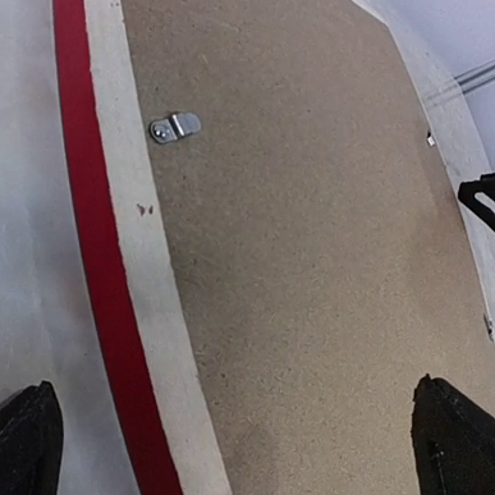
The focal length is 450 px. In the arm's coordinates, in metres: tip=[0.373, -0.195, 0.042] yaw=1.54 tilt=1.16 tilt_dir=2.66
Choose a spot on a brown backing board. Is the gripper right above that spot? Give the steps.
Brown backing board: pixel (322, 259)
Spot straight below the gripper: (154, 413)
Error right in the image ≈ 0.084 m
Error up in the image ≈ 0.068 m
Image right, in the arm's axes = (cos(yaw), sin(yaw)) = (cos(1.54), sin(1.54)) = (0.031, 1.000)
Image up, in the arm's axes = (-sin(yaw), cos(yaw)) = (-1.000, 0.031)
Move = error right * image right + error up * image up = 0.084 * (0.031, 1.000) + 0.068 * (-1.000, 0.031) = (-0.065, 0.086) m
Goal = tip + move = (0.373, -0.195) + (-0.065, 0.086) = (0.308, -0.109) m
Length of the move = sqrt((-0.065)^2 + 0.086^2) = 0.108 m
Lined up (within 0.02 m)? 0.108 >= 0.02, so no
